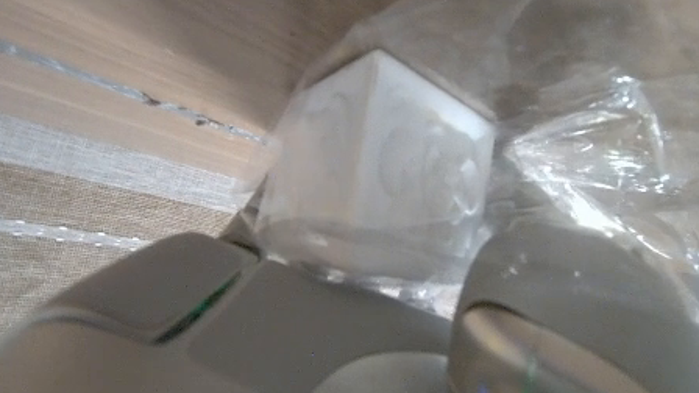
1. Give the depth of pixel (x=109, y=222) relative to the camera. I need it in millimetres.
approx. 379 mm
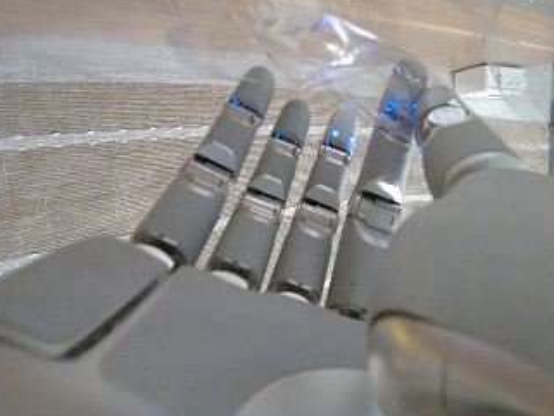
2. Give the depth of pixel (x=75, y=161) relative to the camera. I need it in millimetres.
approx. 402 mm
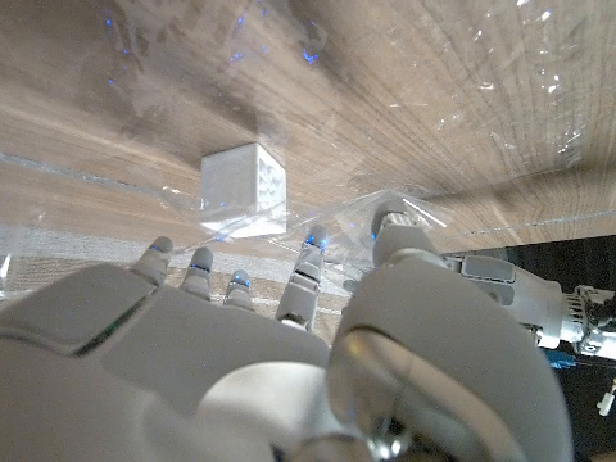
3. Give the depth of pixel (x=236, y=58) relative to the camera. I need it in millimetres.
approx. 137 mm
